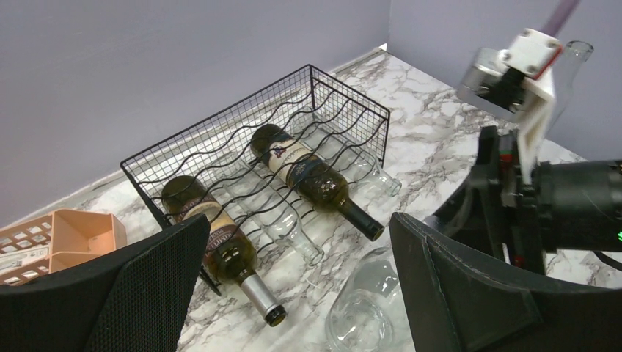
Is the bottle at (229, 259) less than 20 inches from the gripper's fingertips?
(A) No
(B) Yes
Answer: B
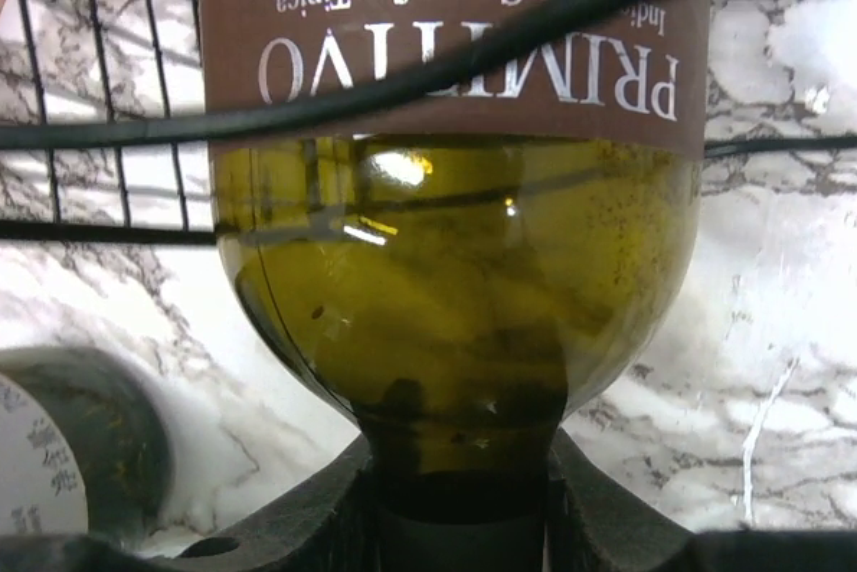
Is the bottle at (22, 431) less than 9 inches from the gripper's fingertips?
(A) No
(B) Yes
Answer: B
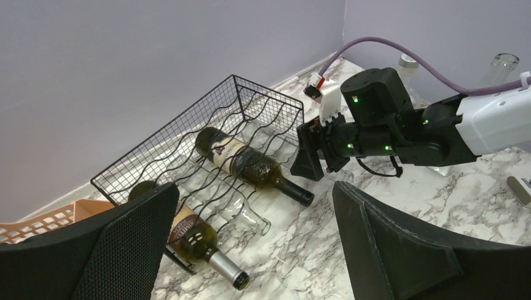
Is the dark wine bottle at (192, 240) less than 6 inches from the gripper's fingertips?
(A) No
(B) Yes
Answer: A
